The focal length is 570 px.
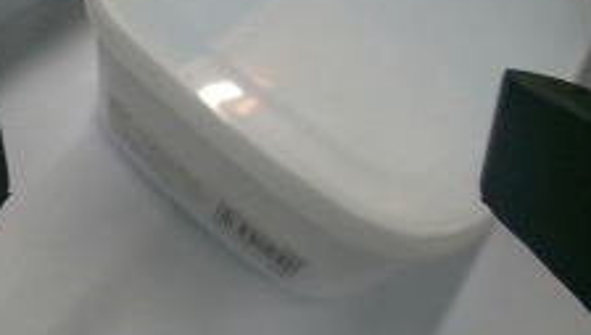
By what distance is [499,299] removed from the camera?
7.75 inches

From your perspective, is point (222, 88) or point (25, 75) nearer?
point (222, 88)

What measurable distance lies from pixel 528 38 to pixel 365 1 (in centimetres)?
4.6

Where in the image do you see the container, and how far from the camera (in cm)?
[333, 40], 14.0 cm

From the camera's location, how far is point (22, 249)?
0.15 metres

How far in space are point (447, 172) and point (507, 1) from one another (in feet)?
0.21

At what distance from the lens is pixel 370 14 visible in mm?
148

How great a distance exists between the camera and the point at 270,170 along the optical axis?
0.12 meters

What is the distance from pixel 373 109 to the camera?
133 millimetres

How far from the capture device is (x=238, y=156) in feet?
0.40

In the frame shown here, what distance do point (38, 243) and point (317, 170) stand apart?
0.291 feet

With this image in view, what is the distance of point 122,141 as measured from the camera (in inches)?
6.80

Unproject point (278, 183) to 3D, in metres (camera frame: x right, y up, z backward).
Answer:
(-0.004, -0.003, -0.120)

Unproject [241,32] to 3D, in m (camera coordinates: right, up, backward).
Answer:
(-0.013, 0.031, -0.132)

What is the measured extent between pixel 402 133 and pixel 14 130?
0.387 feet

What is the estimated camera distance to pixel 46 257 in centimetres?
15.6

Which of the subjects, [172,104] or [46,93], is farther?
[46,93]

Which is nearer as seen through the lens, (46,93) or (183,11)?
(183,11)
